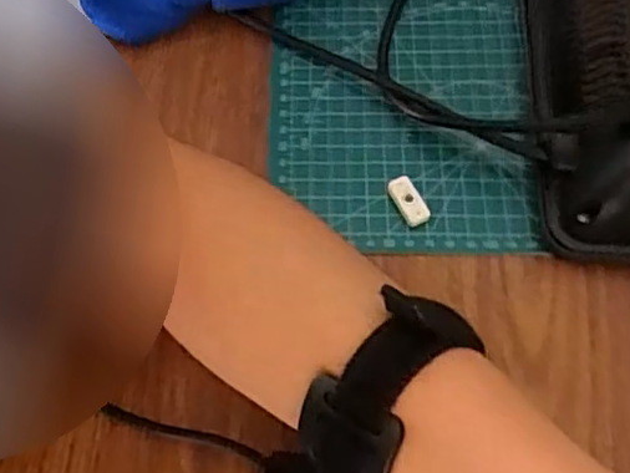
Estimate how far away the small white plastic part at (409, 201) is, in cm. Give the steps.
Endpoints: (394, 178), (422, 225)
True span ≈ 2.8 cm
Span in pixels = sqrt((422 - 394)^2 + (225 - 178)^2) = 55 px
Focal length ≈ 750 px
Distance from the camera = focal length * true span / span in pixels = 750 * 2.8 / 55 = 38.2 cm
